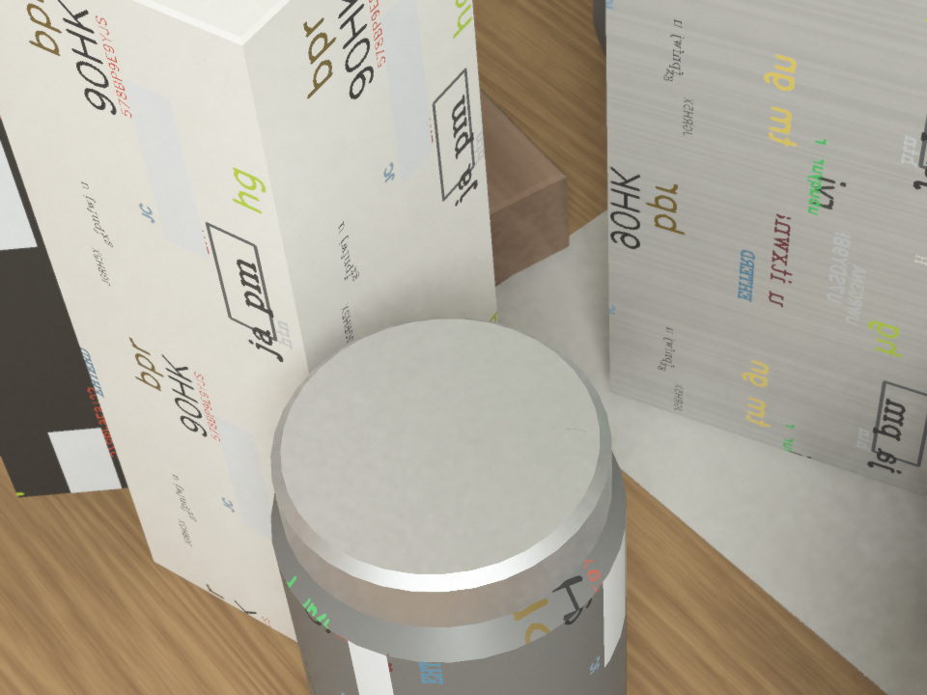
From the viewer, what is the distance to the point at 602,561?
327 millimetres

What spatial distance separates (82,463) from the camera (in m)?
0.499

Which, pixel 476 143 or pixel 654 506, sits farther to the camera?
pixel 654 506

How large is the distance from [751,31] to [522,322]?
0.156 meters

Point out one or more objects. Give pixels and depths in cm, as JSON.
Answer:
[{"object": "jar", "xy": [452, 517], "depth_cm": 31.3}]

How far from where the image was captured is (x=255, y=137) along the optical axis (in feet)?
1.063

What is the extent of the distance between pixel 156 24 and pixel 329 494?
84mm

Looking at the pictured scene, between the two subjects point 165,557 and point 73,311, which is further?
point 165,557

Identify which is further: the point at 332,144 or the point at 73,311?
the point at 73,311

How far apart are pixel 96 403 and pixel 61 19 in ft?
0.542

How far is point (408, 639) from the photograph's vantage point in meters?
0.319

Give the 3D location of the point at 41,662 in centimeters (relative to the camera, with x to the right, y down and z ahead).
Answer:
(-10.7, 8.0, 47.6)

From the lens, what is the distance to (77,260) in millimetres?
396

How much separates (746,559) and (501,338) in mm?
168

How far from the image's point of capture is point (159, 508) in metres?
0.465

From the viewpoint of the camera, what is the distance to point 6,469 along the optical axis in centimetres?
49.9

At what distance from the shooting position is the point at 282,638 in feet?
1.561

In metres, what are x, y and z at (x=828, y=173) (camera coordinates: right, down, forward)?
(0.081, -0.039, 0.421)
